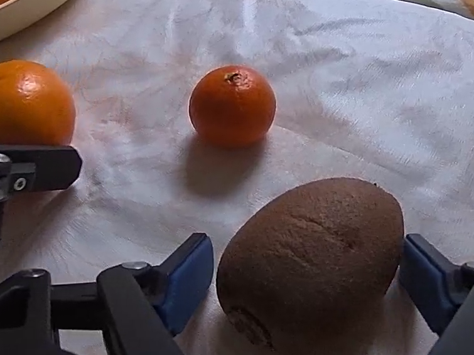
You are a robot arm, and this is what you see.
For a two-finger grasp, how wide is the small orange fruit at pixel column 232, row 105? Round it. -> 0.04m
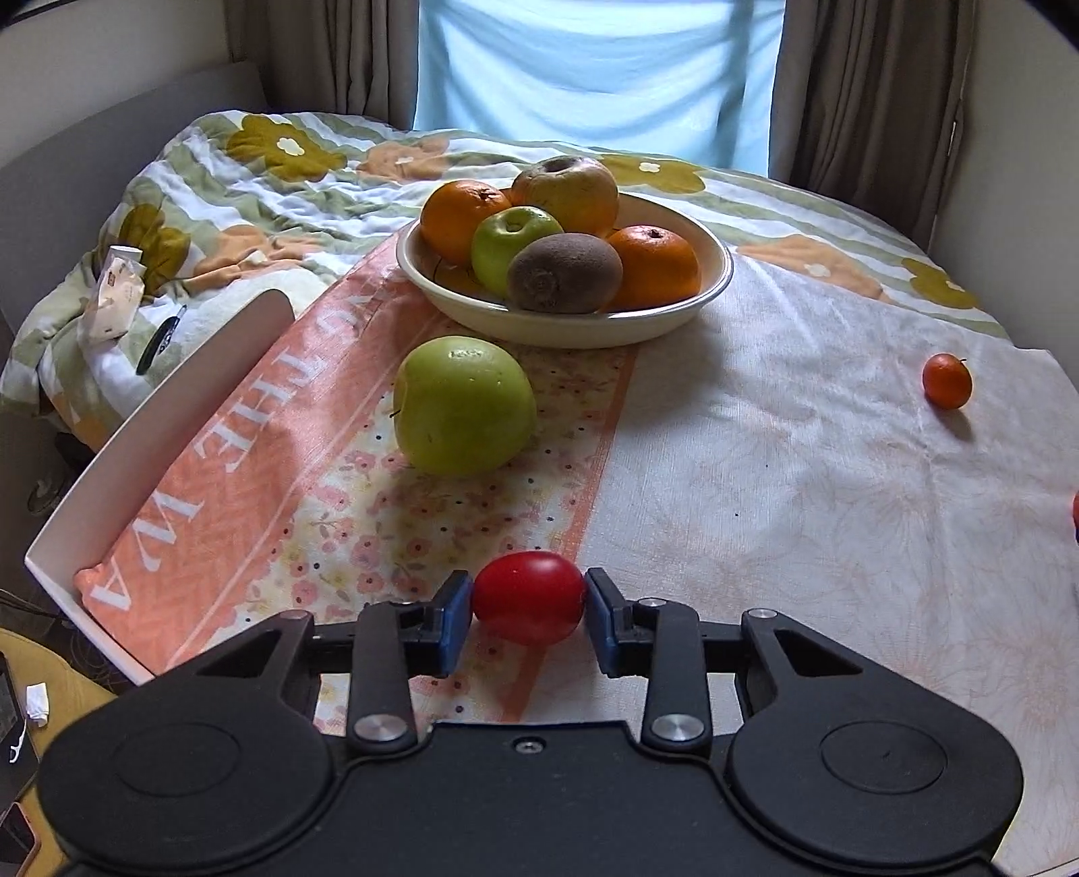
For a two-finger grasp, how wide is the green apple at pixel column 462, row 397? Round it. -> 0.05m
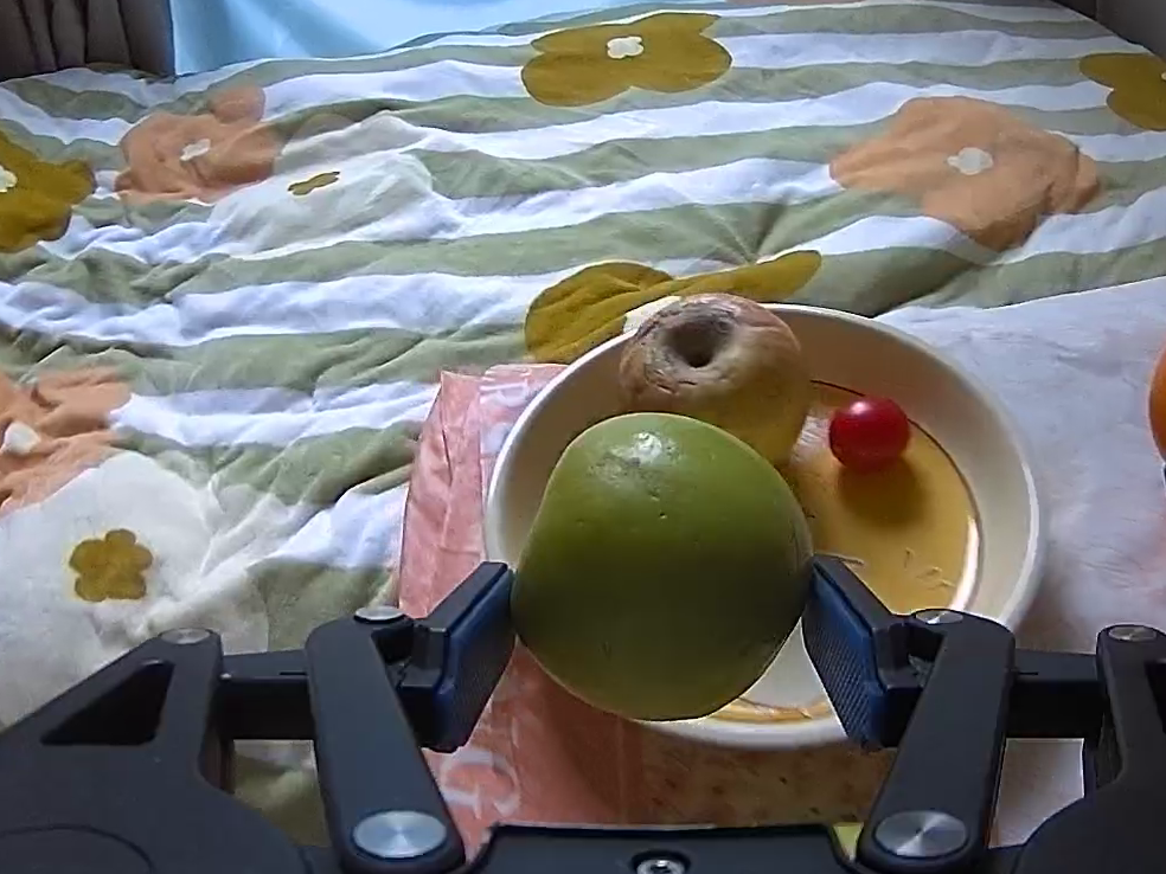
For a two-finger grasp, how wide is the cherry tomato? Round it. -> 0.03m
